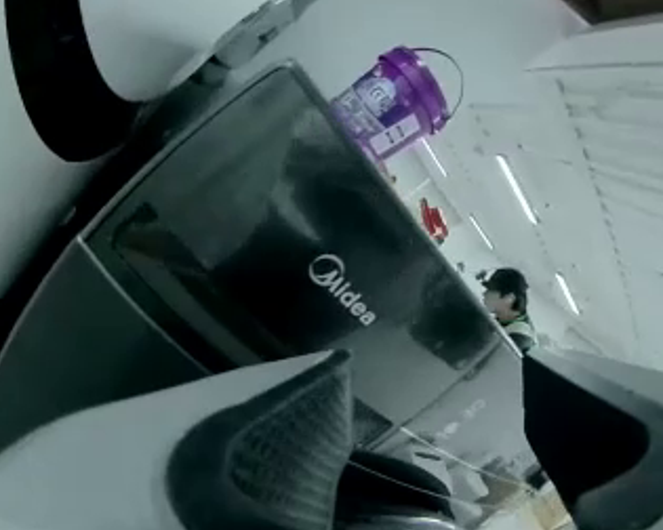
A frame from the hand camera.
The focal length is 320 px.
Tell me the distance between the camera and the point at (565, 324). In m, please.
About 5.24 m

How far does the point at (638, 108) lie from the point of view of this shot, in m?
About 1.29 m

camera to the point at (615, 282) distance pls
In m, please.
About 3.12 m

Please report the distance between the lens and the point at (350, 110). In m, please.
About 0.44 m

